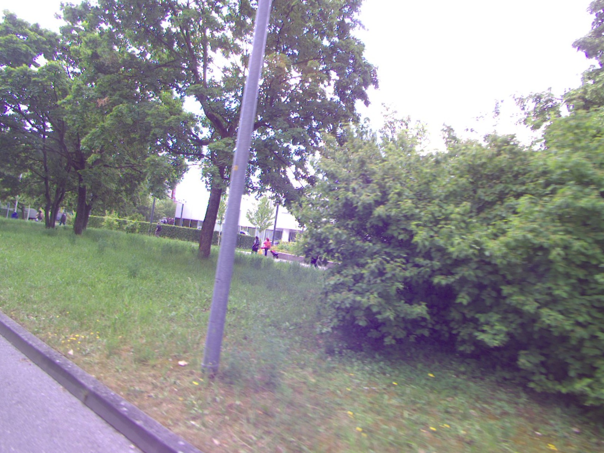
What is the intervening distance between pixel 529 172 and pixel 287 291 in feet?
21.7

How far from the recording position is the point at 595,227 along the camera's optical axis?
365cm

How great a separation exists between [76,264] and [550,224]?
362 inches

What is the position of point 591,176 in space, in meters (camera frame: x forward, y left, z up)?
(3.91, -3.15, 0.53)

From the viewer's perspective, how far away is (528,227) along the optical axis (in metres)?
3.75

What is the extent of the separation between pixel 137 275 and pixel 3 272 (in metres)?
2.29

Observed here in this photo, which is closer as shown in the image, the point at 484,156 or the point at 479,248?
the point at 479,248

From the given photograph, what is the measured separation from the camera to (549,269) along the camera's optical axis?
12.7 ft

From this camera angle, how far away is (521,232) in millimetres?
3615

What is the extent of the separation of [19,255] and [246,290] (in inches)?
220

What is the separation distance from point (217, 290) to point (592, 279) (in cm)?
657

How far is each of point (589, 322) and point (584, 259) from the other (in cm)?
81

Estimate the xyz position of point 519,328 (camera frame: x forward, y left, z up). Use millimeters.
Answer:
(3901, -2356, -1062)

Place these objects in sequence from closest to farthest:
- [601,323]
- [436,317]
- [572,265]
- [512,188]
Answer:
[601,323] → [572,265] → [512,188] → [436,317]

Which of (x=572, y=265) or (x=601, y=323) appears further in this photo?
(x=572, y=265)

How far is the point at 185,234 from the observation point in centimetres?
4055

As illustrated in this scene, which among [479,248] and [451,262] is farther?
[451,262]

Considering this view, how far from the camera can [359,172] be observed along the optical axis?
18.8 feet

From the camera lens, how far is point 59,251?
10857 mm

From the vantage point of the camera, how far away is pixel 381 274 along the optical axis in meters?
5.54

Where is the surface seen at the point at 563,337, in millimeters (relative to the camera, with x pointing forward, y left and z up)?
(3735, -2730, -1112)

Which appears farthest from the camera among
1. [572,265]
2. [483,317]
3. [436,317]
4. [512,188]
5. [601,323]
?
[436,317]

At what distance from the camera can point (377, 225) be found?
4.98m
